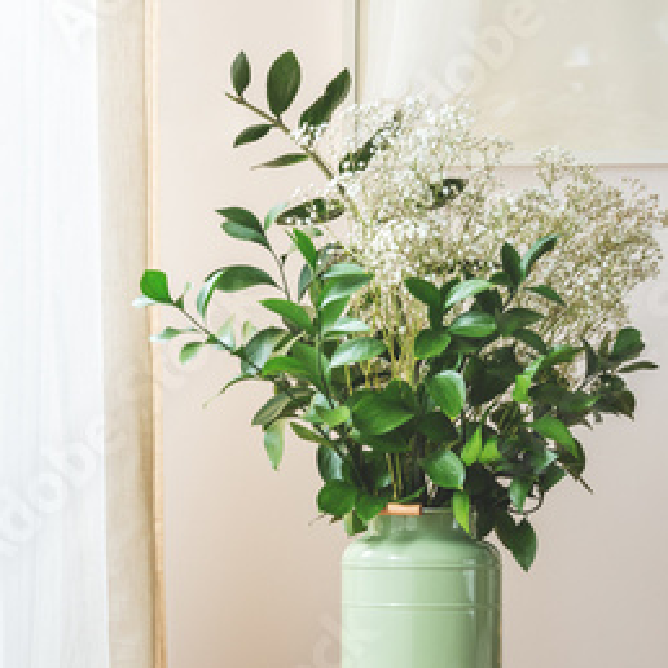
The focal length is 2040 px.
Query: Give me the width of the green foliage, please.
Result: 0.38 metres
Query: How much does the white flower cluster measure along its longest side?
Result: 0.33 metres
